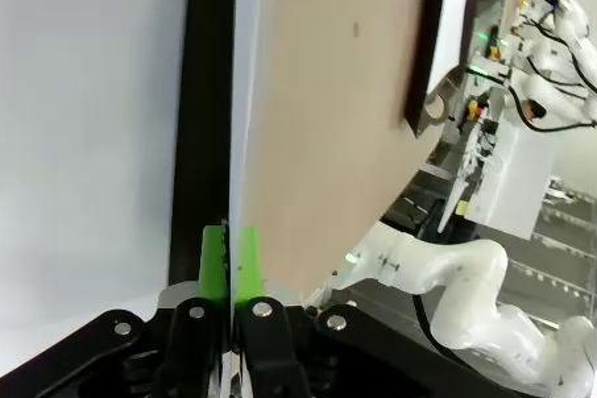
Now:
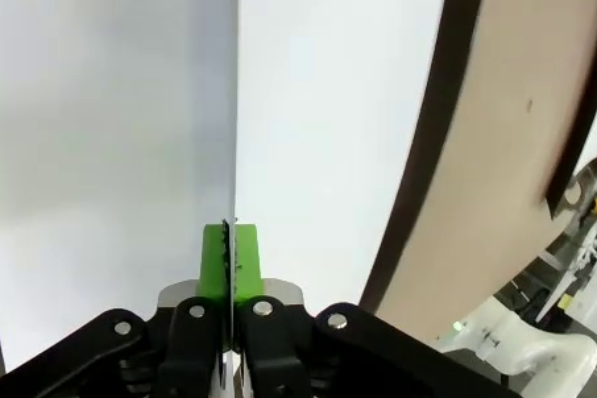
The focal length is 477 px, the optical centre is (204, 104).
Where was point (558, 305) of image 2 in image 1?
[456, 212]
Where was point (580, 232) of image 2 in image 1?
[461, 139]
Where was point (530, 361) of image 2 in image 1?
[436, 277]
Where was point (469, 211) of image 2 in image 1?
[317, 150]
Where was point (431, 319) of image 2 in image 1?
[312, 263]
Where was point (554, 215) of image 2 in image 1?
[417, 133]
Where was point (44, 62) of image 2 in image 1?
out of view
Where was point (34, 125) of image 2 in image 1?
out of view
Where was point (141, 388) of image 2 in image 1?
on the gripper
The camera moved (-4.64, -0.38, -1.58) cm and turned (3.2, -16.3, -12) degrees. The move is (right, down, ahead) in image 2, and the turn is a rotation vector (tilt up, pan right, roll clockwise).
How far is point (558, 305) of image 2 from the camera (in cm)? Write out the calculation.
In image 1: (456, 212)
Lens distortion: too large to triangulate
Depth by eye ≈ 175.9 cm
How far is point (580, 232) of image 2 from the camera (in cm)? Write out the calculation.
In image 1: (461, 139)
Lens distortion: too large to triangulate
Depth by eye ≈ 177.0 cm
